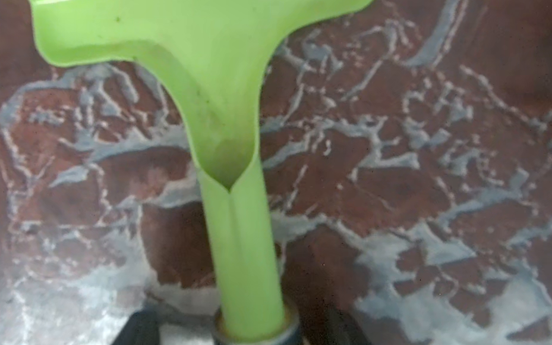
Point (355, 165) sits 4 in from the camera.
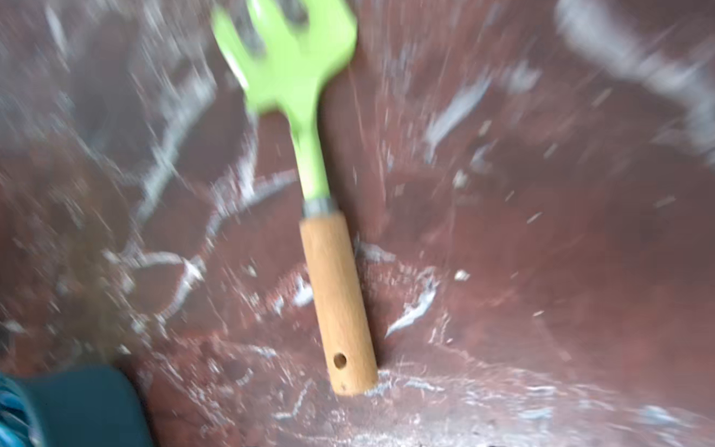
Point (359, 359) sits 6 in from the camera.
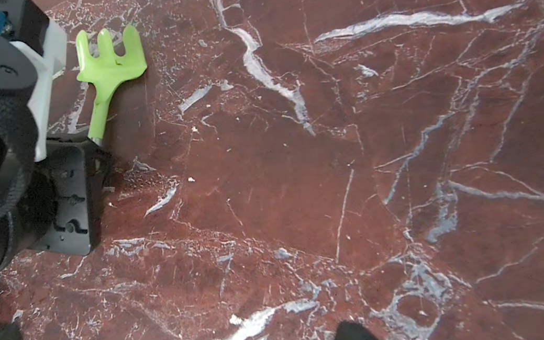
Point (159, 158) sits 11 in from the camera.
